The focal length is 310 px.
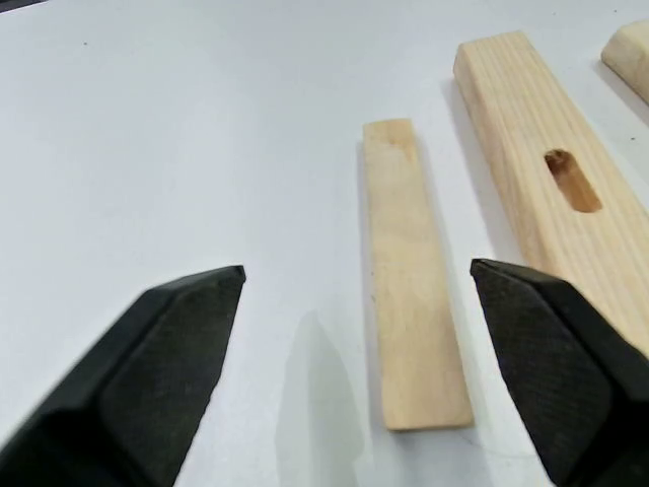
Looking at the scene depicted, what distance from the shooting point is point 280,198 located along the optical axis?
161 millimetres

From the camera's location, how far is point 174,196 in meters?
0.17

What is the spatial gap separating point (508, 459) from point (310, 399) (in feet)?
0.22

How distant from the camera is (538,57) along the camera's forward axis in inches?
6.86

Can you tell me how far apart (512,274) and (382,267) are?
0.06m

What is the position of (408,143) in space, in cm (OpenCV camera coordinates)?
(3.5, -6.2, 16.4)

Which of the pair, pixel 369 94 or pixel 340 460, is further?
pixel 369 94

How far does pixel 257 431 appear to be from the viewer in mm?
108

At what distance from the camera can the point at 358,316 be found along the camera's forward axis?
0.411ft

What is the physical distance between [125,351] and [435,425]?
3.45 inches

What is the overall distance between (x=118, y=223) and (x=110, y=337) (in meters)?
0.14

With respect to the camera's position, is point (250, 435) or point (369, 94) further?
point (369, 94)

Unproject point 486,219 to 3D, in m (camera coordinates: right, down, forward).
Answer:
(0.067, -0.018, 0.144)

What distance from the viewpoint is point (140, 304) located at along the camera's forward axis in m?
0.07

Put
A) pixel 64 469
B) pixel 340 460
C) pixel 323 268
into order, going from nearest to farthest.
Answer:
pixel 64 469 → pixel 340 460 → pixel 323 268

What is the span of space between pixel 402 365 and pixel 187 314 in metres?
0.07

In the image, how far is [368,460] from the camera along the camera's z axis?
0.10 metres

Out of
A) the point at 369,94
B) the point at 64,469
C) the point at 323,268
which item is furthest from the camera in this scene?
the point at 369,94

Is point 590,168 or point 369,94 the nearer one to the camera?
point 590,168

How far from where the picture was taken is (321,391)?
0.369 feet

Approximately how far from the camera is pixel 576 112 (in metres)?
0.15

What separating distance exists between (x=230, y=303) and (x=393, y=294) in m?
0.06

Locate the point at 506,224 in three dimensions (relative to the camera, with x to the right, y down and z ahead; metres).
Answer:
(0.076, -0.016, 0.143)
